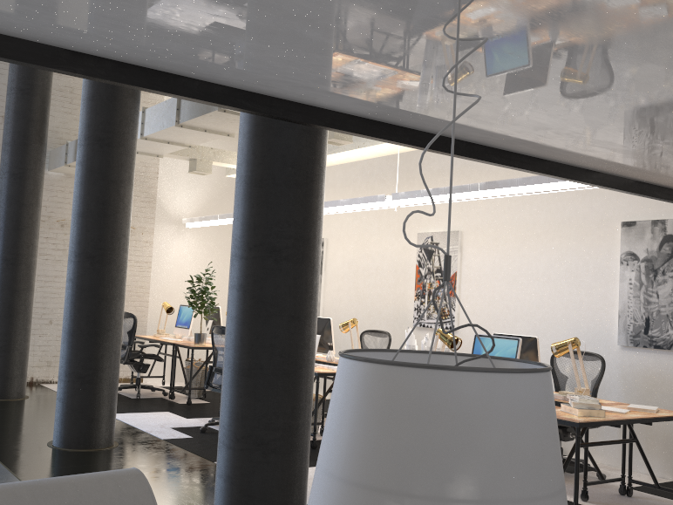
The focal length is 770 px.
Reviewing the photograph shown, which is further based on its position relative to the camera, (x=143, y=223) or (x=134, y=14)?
(x=143, y=223)

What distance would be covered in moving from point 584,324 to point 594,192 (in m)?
1.33

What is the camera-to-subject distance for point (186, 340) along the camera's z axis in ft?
34.1

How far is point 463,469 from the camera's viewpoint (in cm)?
103

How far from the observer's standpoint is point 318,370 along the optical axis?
757 cm

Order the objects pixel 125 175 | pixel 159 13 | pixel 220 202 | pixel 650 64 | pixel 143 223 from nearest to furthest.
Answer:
pixel 159 13 < pixel 650 64 < pixel 125 175 < pixel 143 223 < pixel 220 202

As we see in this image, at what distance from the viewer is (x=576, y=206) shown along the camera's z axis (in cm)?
799

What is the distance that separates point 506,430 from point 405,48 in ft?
6.00

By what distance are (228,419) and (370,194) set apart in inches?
268

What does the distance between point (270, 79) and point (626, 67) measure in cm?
133

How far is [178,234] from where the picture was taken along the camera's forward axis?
12072 mm

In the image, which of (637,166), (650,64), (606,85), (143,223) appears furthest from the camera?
(143,223)

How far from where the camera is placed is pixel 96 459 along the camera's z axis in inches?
250

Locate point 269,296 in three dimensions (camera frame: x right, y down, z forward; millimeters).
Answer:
(-367, 244, 4243)

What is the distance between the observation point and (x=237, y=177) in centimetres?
444

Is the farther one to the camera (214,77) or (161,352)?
(161,352)

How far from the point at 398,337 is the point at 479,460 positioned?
29.7ft

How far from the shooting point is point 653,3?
214 centimetres

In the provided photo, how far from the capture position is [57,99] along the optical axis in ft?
36.0

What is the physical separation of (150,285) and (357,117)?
344 inches

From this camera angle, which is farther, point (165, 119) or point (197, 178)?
point (197, 178)

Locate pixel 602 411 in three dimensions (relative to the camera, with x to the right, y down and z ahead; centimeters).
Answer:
(182, 109, 535)

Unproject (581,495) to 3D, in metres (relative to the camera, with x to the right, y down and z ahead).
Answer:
(1.87, 1.85, 5.97)
